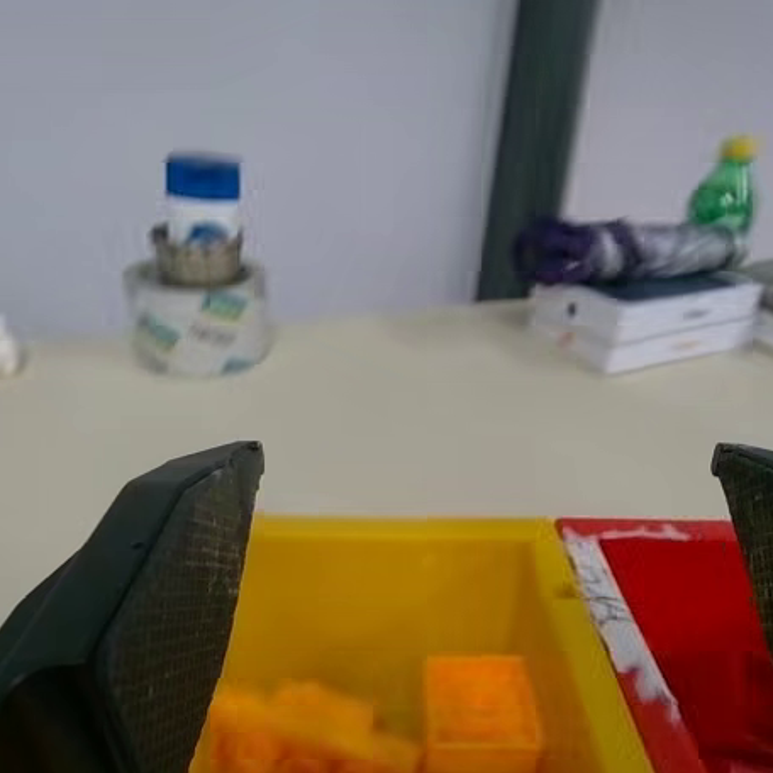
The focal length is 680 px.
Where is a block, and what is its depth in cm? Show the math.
Pixel: (482, 728)
Edges: (424, 734), (541, 734)
Span in the image = 541 - 424 = 117 px
Physical span ≈ 3.3 cm
Distance from the camera = focal length · physical span / span in the image = 680 · 3.3 / 117 = 19.2 cm
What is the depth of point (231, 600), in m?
0.088
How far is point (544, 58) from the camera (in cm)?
77.2
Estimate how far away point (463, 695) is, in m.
0.192
